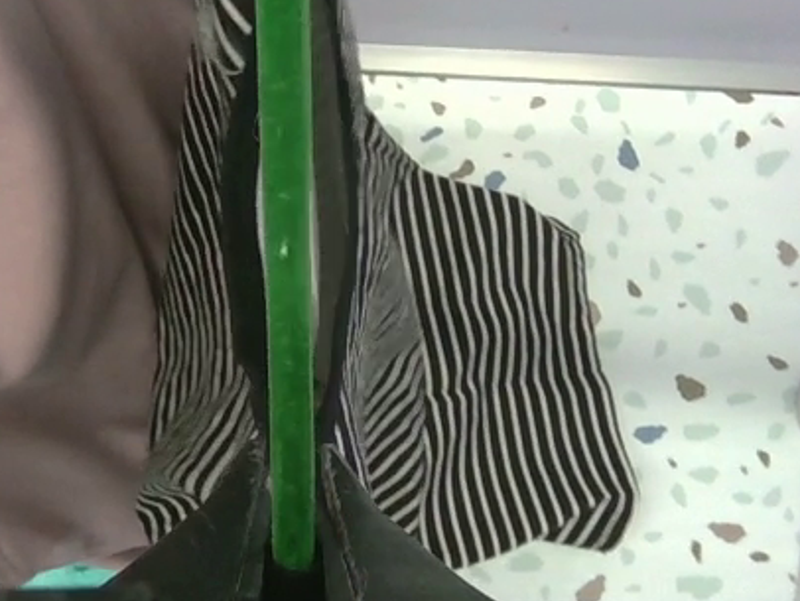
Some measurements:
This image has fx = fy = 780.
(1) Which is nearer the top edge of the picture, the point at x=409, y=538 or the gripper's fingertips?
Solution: The gripper's fingertips.
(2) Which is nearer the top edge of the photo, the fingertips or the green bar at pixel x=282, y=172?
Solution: The green bar at pixel x=282, y=172.
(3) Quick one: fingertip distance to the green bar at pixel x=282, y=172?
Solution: 7.1 cm.
